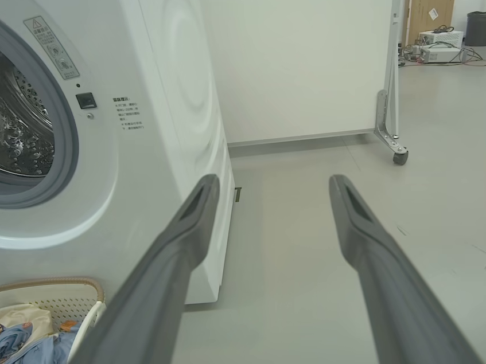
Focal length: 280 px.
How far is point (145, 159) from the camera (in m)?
0.401
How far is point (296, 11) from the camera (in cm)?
87.0
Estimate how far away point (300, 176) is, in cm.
100.2
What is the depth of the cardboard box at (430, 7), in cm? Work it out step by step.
Actual span ≈ 40.4 cm
Opposite edges: (409, 7), (453, 8)
Span in the image = √((453 - 409)² + (8 - 7)²) = 44 px
Distance from the camera = focal length · actual span / span in the image = 280 · 40.4 / 44 = 257.1 cm
